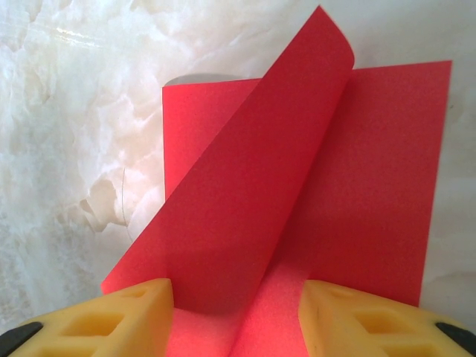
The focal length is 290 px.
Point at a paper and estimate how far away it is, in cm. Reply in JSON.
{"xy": [371, 185], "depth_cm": 7.5}
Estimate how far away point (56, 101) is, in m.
0.166
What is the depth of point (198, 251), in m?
0.087
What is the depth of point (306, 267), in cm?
8.7
